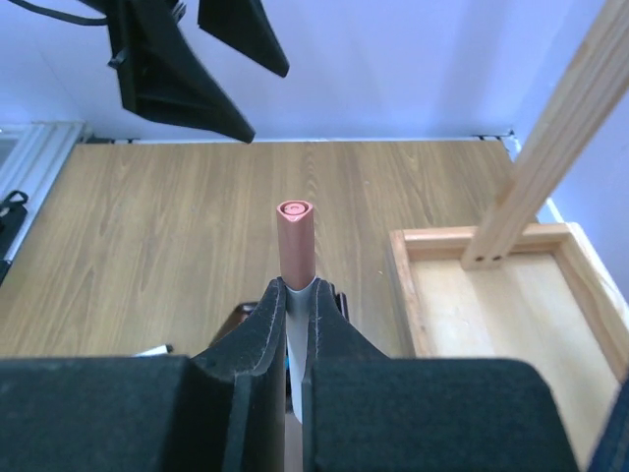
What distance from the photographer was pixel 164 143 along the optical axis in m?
0.635

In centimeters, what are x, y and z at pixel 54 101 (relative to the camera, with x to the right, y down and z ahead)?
(-43.0, -22.3, 62.3)

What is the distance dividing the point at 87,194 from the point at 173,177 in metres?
0.124

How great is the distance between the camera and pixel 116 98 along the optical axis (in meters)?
0.623

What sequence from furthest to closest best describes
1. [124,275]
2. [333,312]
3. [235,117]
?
[124,275] → [235,117] → [333,312]

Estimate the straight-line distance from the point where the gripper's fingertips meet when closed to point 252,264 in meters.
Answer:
0.353

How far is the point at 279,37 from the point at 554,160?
1.309 feet

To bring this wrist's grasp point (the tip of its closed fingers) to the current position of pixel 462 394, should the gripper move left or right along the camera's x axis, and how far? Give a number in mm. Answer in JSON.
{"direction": "right", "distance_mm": 18}

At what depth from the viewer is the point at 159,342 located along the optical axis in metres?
0.431

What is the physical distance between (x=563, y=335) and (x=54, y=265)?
0.623 meters

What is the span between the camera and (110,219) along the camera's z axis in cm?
53.5

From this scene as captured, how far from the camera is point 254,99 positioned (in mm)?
627

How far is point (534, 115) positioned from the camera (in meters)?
0.615

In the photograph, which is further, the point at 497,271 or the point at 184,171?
the point at 184,171

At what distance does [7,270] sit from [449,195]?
0.603m

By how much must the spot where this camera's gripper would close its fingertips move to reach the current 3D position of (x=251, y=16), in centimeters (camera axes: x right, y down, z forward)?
(-4.1, -17.8, 12.5)

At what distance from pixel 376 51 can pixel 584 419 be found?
52.3 centimetres

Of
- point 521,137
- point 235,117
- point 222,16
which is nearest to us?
point 235,117

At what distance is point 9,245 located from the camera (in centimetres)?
49.9

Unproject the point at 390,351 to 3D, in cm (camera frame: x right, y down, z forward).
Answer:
(8.1, 12.5, 42.6)

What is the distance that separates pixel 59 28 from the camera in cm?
53.1

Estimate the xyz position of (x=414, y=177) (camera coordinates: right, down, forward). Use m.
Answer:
(0.148, -0.092, 0.587)

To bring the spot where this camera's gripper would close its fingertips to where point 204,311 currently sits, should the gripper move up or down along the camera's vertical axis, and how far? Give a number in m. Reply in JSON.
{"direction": "down", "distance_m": 0.067}

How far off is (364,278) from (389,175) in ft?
0.620

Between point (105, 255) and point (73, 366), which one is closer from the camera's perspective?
point (73, 366)

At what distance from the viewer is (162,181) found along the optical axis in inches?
22.79

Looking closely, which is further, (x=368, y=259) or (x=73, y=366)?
(x=368, y=259)
